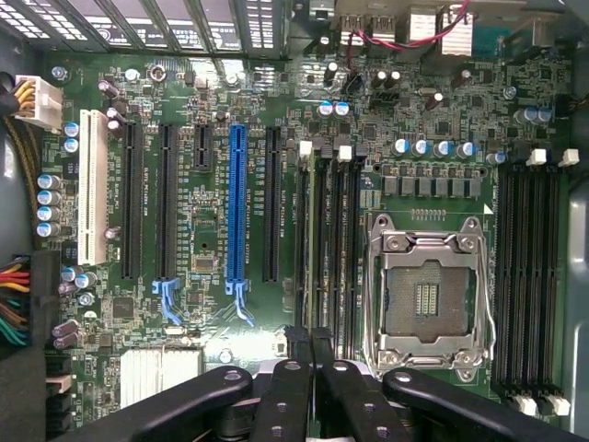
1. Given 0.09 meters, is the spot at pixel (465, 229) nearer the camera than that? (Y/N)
N.
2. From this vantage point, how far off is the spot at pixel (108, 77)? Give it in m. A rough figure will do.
0.21 meters.
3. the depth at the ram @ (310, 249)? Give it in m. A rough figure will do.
0.22 meters.
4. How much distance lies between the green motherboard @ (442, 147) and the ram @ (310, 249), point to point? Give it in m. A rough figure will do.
0.10 meters.
